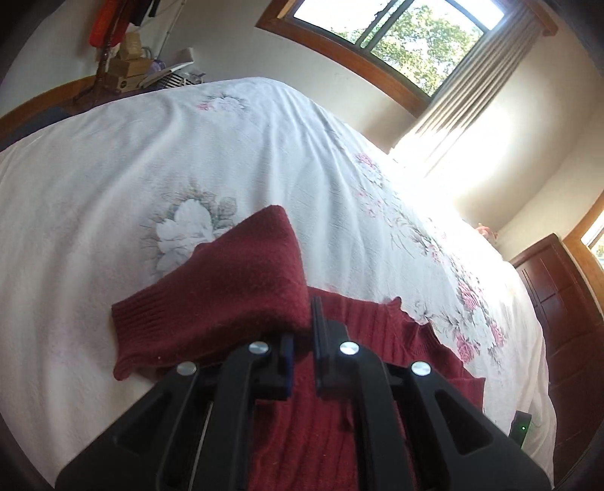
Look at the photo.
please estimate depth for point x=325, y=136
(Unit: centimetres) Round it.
Approximately 81 centimetres
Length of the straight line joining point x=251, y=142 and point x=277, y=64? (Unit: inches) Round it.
Approximately 54 inches
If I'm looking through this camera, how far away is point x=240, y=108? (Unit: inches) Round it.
Approximately 23 inches
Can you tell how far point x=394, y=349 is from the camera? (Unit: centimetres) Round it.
Approximately 33 centimetres
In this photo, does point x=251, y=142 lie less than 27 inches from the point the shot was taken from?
Yes
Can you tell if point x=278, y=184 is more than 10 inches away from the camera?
Yes
